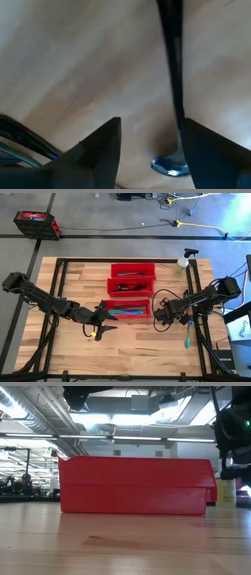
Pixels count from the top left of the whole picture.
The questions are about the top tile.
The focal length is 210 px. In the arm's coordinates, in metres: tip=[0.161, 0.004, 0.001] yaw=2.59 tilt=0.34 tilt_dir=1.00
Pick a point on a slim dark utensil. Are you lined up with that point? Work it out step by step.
Slim dark utensil: pixel (171, 62)
Where the gripper would land: (151, 107)
Offset right in the image ≈ 0.008 m
Offset up in the image ≈ 0.032 m
Image right, in the arm's axes = (cos(yaw), sin(yaw)) = (cos(2.59), sin(2.59)) = (-0.852, 0.524)
Image up, in the arm's axes = (-sin(yaw), cos(yaw)) = (-0.524, -0.852)
Move = offset right × image right + offset up × image up = 0.008 × (-0.852, 0.524) + 0.032 × (-0.524, -0.852) = (-0.024, -0.023) m
Goal = tip + move = (0.161, 0.004) + (-0.024, -0.023) = (0.137, -0.019) m
Length of the move = √((-0.024)² + (-0.023)²) = 0.033 m
Lined up (within 0.02 m)? 0.033 ≥ 0.02, so no
